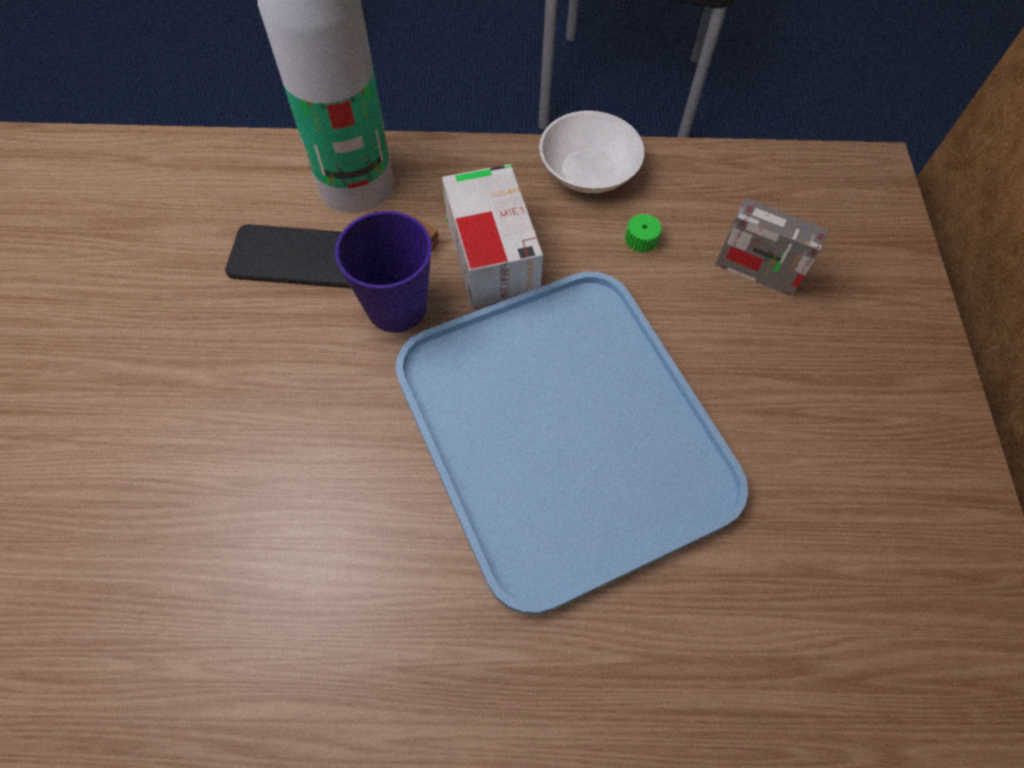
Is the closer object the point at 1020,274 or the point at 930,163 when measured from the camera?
the point at 1020,274

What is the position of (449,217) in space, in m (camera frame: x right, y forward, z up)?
(-0.067, 0.780, 0.179)

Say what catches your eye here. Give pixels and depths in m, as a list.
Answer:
- cup (386, 262): 0.747 m
- box (492, 235): 0.724 m

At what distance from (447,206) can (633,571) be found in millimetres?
418

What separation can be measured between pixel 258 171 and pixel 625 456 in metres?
0.54

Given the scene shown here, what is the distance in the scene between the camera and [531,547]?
646 mm

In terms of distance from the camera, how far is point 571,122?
854 millimetres

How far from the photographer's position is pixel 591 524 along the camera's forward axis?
2.152 feet

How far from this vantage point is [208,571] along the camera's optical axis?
2.083 feet

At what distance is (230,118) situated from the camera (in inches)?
79.54

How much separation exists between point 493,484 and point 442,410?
0.09 meters

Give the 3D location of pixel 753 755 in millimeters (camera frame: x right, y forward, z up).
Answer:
(191, 574, -294)

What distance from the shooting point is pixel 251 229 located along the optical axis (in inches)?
31.46

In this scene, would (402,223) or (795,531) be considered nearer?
(795,531)

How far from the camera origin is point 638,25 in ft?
7.30

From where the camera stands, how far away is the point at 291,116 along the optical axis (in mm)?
2027

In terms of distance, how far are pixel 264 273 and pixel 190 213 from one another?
0.436 ft

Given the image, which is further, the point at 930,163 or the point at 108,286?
the point at 930,163
